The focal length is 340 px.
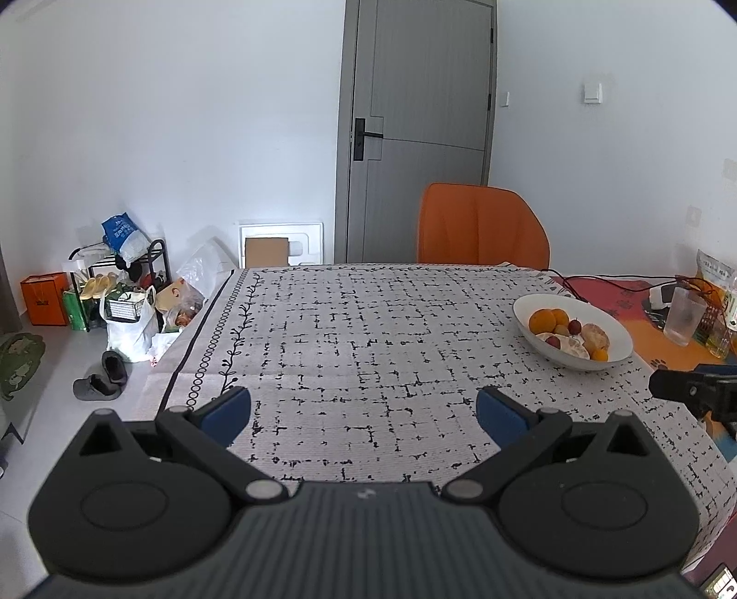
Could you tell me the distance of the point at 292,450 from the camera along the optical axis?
0.926 feet

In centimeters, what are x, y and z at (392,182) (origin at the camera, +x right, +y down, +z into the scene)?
(14.9, -69.6, 181.3)

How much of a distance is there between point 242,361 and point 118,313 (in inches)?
60.58

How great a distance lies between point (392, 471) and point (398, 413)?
7.7cm

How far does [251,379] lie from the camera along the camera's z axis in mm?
364

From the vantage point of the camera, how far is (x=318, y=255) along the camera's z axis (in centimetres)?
191.6

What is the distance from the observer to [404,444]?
299 mm

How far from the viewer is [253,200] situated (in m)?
1.75

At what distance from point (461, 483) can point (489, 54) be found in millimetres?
2234

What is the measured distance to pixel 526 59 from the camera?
126.9 cm

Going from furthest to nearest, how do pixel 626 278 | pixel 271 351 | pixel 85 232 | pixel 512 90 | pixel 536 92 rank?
1. pixel 85 232
2. pixel 512 90
3. pixel 536 92
4. pixel 626 278
5. pixel 271 351

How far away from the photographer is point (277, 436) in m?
0.29

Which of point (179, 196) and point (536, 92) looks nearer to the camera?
point (536, 92)

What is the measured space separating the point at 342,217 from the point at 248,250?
55.4 centimetres

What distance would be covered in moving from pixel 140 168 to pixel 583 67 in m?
2.26

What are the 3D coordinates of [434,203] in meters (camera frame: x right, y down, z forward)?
(0.195, -0.295, 0.926)

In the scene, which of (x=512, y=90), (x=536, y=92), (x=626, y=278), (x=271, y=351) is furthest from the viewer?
(x=512, y=90)

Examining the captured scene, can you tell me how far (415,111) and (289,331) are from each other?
1667mm

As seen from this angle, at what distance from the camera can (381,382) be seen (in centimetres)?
38.3

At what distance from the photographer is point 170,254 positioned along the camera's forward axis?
1.79 meters

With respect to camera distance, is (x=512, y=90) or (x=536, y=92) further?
(x=512, y=90)

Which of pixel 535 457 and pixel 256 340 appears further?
pixel 256 340

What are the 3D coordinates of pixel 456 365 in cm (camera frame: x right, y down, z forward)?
(11.4, 7.2, 41.6)
